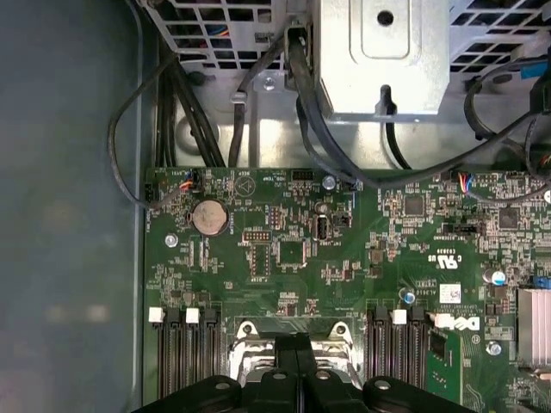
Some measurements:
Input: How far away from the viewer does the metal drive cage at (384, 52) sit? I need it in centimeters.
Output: About 12.5 centimeters
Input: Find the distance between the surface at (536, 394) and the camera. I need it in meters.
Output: About 0.203 meters
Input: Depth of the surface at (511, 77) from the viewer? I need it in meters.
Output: About 0.216 meters
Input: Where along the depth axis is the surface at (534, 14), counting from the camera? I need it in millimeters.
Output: About 151 millimeters
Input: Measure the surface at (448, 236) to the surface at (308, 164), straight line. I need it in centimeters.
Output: About 9.6 centimeters
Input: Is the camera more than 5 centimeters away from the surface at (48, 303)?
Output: Yes
